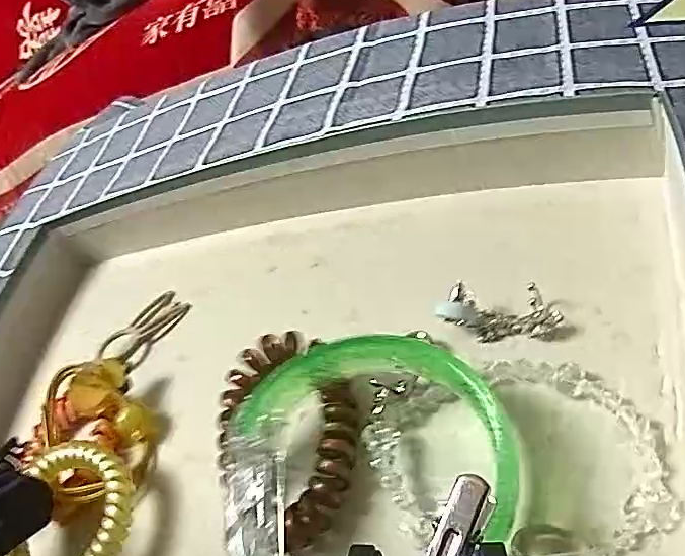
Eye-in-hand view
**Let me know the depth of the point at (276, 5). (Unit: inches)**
About 32.9 in from the camera.

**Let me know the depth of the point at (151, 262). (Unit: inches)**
About 11.2 in from the camera.

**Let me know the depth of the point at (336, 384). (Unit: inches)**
About 6.7 in from the camera.

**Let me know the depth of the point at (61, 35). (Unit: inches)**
About 50.5 in from the camera.

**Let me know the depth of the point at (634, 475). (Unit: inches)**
About 5.3 in from the camera.

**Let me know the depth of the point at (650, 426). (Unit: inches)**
About 5.5 in from the camera.

